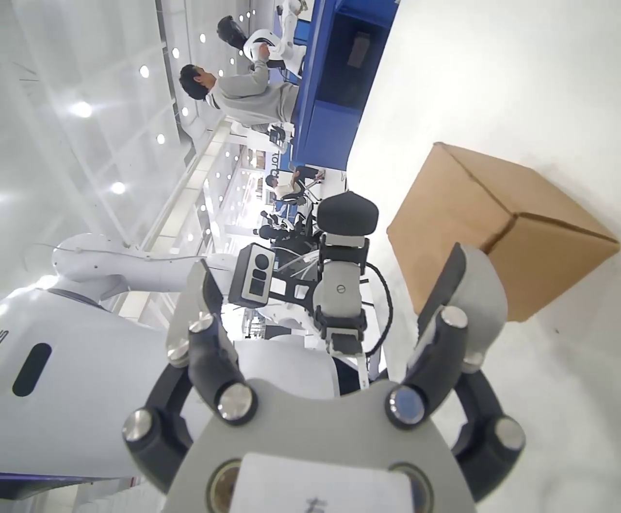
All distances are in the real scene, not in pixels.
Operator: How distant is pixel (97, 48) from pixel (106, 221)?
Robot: Around 2.48 metres
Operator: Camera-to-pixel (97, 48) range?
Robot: Around 2.86 metres
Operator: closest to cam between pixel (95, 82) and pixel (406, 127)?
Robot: Pixel (406, 127)
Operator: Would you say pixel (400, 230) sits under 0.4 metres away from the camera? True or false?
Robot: True
